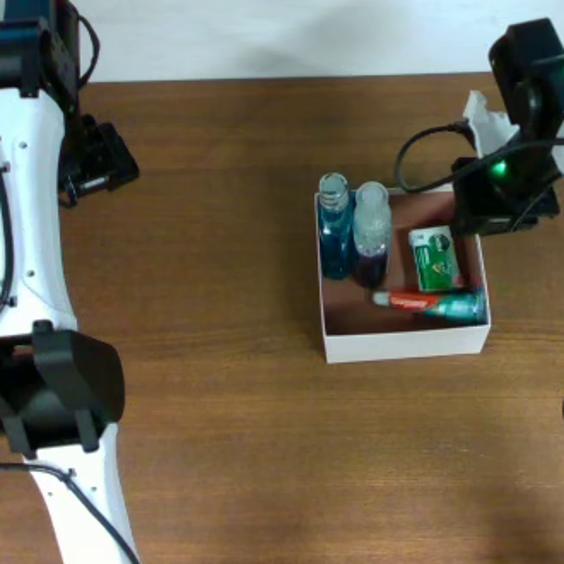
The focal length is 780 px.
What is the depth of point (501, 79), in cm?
70.1
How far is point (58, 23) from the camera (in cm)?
66.1
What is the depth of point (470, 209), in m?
0.73
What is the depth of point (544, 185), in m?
0.71
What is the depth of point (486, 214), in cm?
73.8
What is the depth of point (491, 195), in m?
0.74
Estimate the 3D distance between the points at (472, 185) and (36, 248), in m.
0.40
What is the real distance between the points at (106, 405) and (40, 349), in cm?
8.0
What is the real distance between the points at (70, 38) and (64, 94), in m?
0.09
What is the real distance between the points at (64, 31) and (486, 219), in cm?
40.9
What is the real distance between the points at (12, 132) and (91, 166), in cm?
19.0
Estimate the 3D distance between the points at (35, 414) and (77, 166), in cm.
24.8
